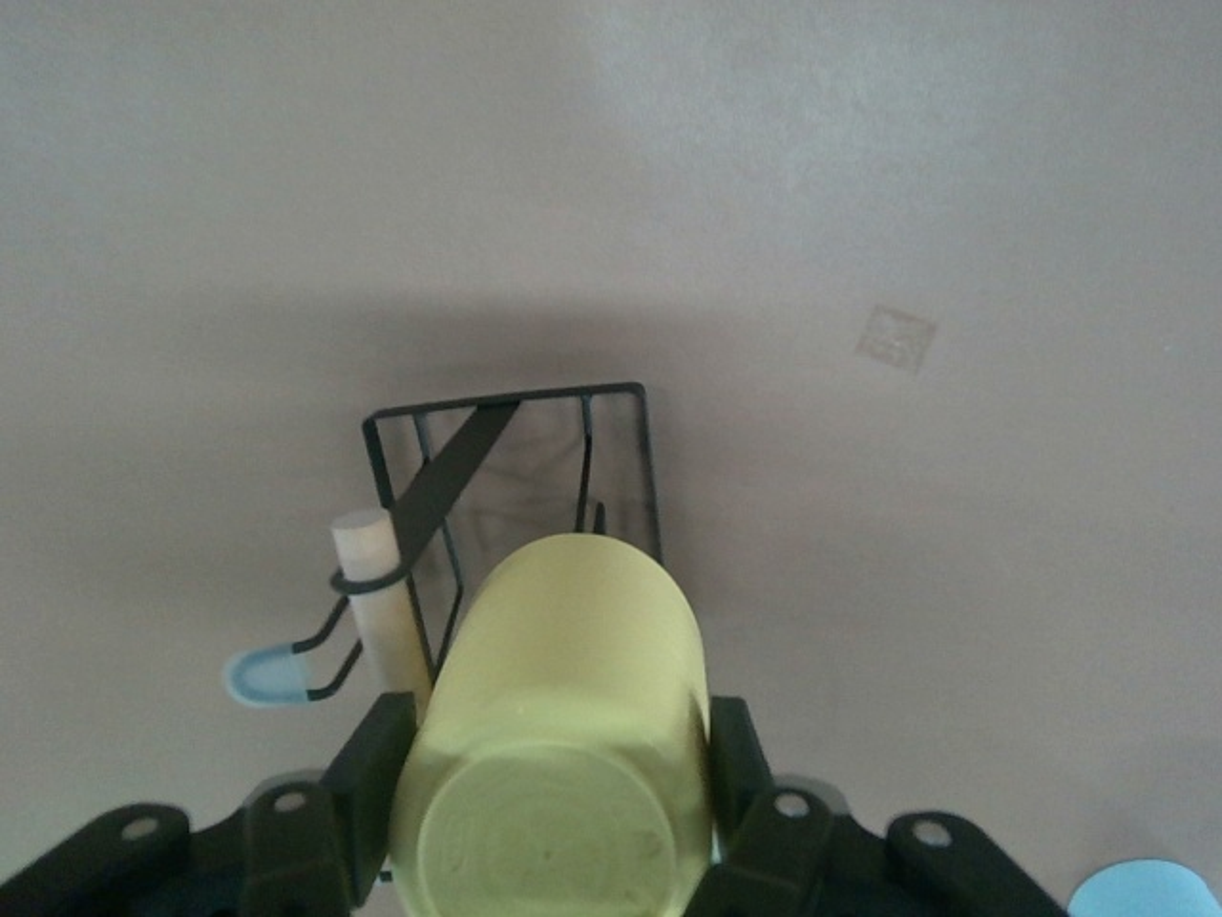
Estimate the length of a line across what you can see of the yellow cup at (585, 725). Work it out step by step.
True span ≈ 5.5 cm
Endpoints: (422, 725), (709, 725)
Apparent span = 709 − 422 = 287 px
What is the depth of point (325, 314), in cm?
33.7
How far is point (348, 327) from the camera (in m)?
0.338
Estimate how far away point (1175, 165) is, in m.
0.295
